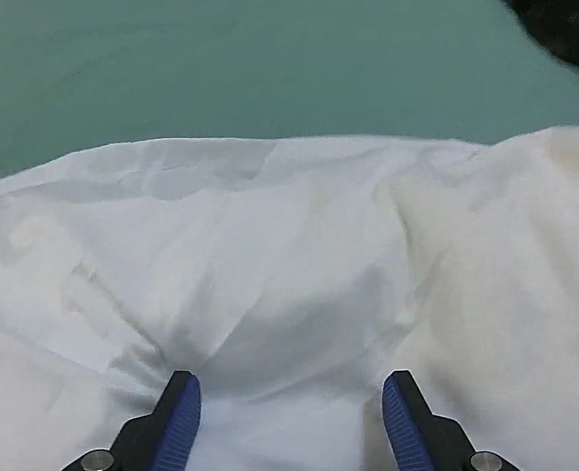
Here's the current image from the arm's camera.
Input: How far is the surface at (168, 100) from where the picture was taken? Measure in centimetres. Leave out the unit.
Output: 21.0
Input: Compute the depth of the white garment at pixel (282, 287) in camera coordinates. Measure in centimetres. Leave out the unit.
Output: 13.0
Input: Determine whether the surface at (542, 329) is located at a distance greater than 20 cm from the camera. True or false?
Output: False.
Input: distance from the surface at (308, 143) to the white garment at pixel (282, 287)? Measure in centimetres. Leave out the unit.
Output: 8.3
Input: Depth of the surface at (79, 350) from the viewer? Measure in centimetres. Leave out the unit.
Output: 11.1
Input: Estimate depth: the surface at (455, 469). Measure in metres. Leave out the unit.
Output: 0.066
